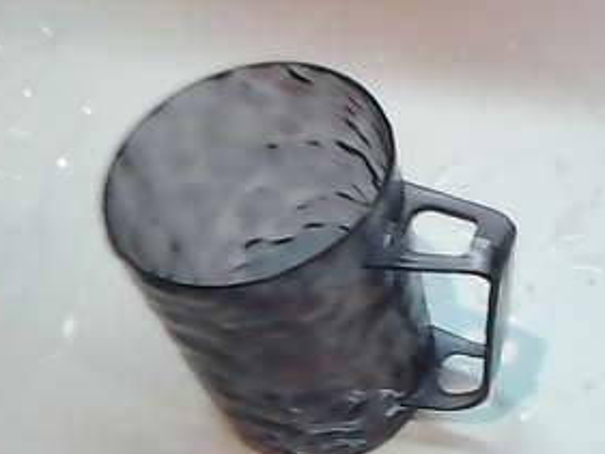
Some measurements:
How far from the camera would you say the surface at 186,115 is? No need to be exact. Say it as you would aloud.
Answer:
Twenty-seven centimetres.
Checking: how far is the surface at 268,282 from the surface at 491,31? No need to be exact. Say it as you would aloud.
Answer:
Twenty-two centimetres.
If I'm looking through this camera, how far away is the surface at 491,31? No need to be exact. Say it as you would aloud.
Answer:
Forty centimetres.
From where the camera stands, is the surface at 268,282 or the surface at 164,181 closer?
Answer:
The surface at 268,282.
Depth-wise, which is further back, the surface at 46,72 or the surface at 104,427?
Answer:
The surface at 46,72.
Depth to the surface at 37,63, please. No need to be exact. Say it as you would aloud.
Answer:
Forty-six centimetres.
